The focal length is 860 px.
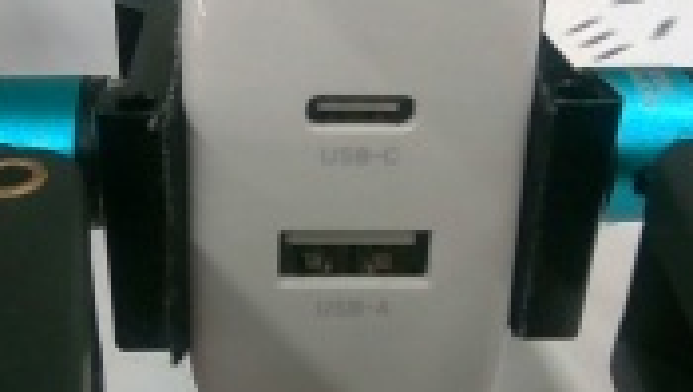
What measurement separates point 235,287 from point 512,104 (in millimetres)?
35

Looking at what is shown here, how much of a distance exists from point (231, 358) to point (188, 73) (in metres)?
0.03

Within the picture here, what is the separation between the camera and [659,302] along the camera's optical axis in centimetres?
8.4

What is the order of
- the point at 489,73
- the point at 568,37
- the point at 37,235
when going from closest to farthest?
the point at 37,235, the point at 489,73, the point at 568,37

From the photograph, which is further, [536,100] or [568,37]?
[568,37]

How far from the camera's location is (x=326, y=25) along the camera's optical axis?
86 millimetres

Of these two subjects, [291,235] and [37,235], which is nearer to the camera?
[37,235]

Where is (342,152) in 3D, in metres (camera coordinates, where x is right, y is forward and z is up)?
(-0.001, 0.090, 0.005)

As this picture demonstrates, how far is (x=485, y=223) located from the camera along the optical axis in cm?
9.4

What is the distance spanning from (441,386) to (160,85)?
4.6cm

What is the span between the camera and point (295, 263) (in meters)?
0.10

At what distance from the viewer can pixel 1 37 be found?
361 mm

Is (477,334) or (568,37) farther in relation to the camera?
(568,37)

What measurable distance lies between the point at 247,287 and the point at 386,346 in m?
0.02

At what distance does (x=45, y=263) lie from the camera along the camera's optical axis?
6.5cm

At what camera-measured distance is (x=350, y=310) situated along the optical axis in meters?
0.10

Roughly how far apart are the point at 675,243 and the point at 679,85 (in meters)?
0.03

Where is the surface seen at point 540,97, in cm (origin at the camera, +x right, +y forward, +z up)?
(2.0, 9.3, 1.1)

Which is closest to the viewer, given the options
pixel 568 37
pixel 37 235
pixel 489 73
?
pixel 37 235

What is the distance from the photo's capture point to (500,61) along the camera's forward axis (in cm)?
8.8

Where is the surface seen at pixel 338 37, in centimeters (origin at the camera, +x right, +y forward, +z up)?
(-0.1, 8.6, 1.6)

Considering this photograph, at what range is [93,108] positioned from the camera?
9.0 centimetres
